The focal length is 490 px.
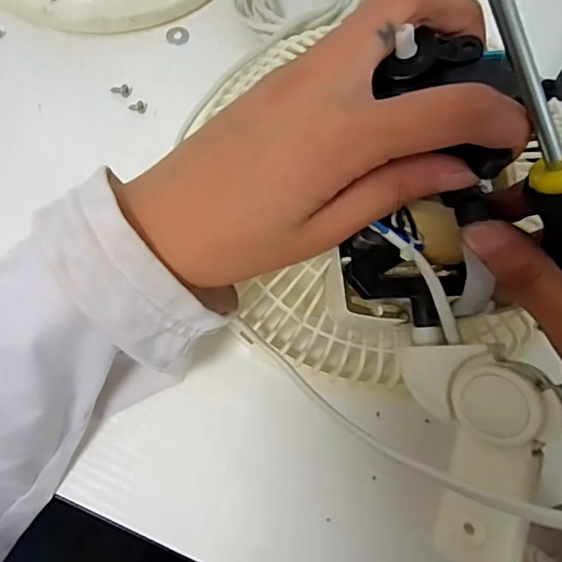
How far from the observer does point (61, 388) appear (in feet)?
0.637

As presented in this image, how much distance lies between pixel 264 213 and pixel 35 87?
238mm

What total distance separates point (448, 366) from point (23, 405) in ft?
0.554

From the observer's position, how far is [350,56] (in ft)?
0.510

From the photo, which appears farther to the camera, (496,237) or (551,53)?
(551,53)

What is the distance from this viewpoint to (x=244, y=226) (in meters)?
0.164

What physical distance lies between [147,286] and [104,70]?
0.216 metres

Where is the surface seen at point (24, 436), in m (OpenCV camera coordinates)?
(-0.105, 0.063, 0.192)

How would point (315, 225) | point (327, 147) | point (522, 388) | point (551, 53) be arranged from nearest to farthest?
point (327, 147) → point (315, 225) → point (522, 388) → point (551, 53)

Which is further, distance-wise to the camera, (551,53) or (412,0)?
(551,53)

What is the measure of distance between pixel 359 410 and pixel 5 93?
296 mm

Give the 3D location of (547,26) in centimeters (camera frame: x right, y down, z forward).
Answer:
(18.0, -17.7, 35.8)

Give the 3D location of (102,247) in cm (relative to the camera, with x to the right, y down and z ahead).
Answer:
(-6.2, -1.1, 16.2)

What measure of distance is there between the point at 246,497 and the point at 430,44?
0.338 metres

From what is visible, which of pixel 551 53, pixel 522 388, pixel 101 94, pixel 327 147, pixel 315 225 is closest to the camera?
pixel 327 147

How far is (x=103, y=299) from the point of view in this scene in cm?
16.5

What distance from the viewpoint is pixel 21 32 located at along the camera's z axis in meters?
0.310

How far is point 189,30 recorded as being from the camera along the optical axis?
0.327m

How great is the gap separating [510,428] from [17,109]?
32.2cm

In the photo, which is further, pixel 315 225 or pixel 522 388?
pixel 522 388

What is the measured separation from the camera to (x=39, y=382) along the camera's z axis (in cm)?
17.9

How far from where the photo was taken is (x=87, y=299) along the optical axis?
164 mm

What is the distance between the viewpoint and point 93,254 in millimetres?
162
